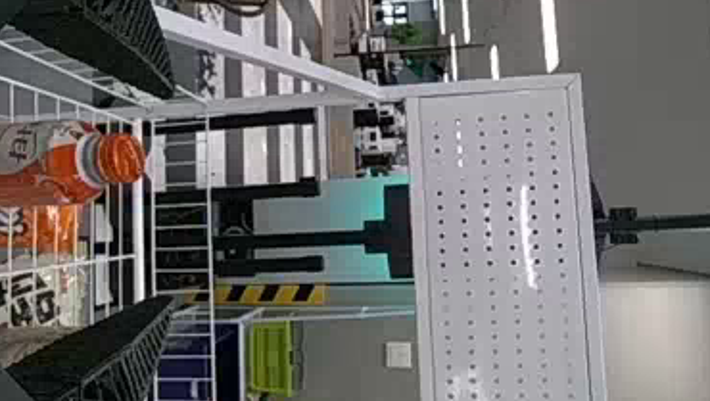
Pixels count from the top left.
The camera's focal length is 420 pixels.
1. Does the gap between the lens and the orange-capped bottle located at (47, 167) exceed 10cm?
A: No
B: Yes
B
2. What is the depth value of the point at (233, 150)?
A: 272cm
B: 533cm
A
3. Estimate how far from the lens the point at (515, 18) is.
A: 475cm
B: 686cm
A
